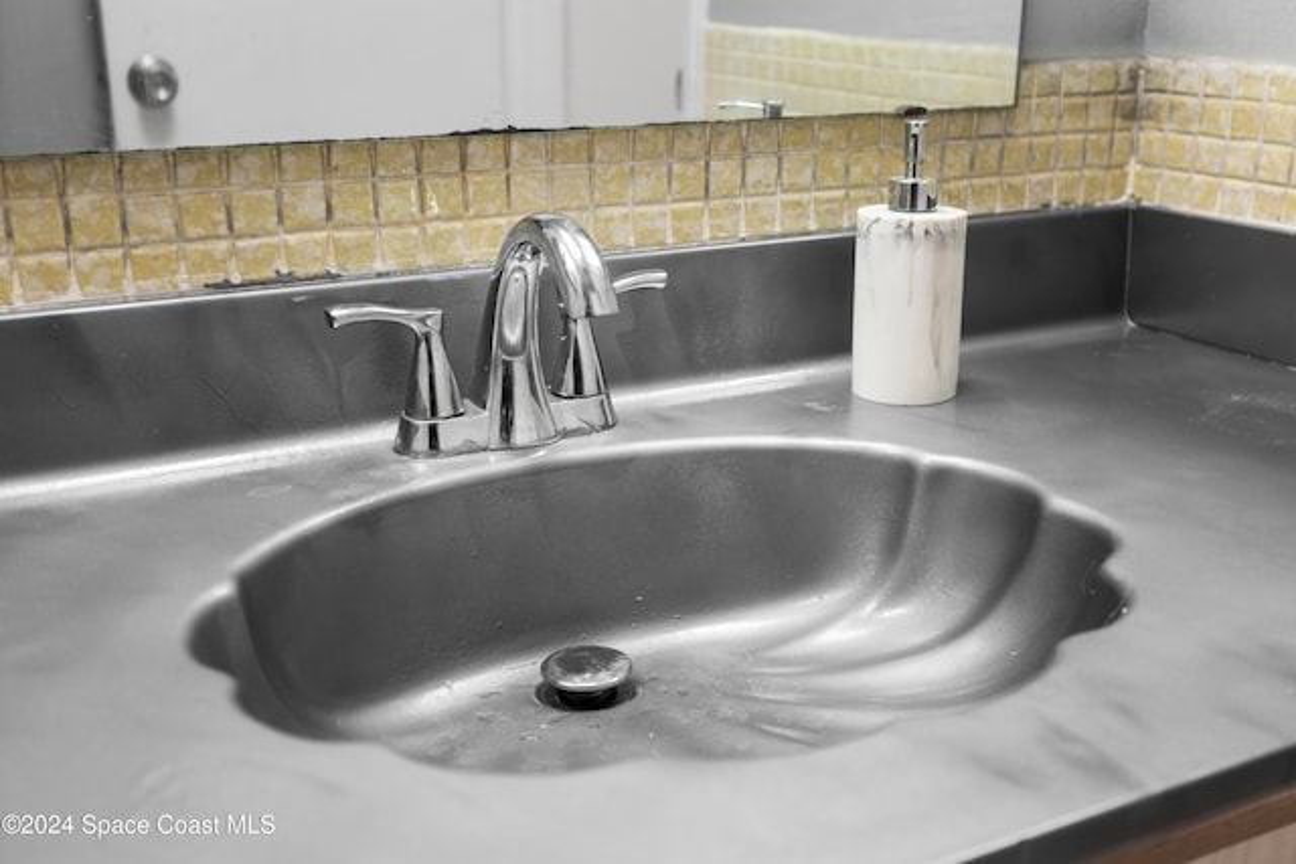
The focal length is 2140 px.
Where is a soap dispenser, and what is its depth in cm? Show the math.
Location: (908, 288)
Opposite edges: (902, 403), (918, 108)
Size in the image = √((918 - 902)² + (403 - 108)²) = 295 px
Actual size ≈ 17.5 cm
Depth = focal length × actual size / size in the image = 2140 × 17.5 / 295 = 126.9 cm
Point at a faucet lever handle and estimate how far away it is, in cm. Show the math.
Location: (424, 361)
Opposite edges: (369, 304), (460, 413)
Size in the image = √((460 - 369)² + (413 - 304)²) = 142 px
Actual size ≈ 7.9 cm
Depth = focal length × actual size / size in the image = 2140 × 7.9 / 142 = 119.1 cm
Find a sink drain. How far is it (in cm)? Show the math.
Location: (586, 678)
Opposite edges: (543, 680), (628, 674)
Size in the image = √((628 - 543)² + (680 - 674)²) = 85 px
Actual size ≈ 4.5 cm
Depth = focal length × actual size / size in the image = 2140 × 4.5 / 85 = 113.3 cm
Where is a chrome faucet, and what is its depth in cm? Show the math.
Location: (513, 349)
Opposite edges: (395, 450), (606, 268)
Size in the image = √((606 - 395)² + (450 - 268)²) = 279 px
Actual size ≈ 15.4 cm
Depth = focal length × actual size / size in the image = 2140 × 15.4 / 279 = 118.1 cm
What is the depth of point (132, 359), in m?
1.158
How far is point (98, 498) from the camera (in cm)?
114.0
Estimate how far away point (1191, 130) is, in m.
1.398
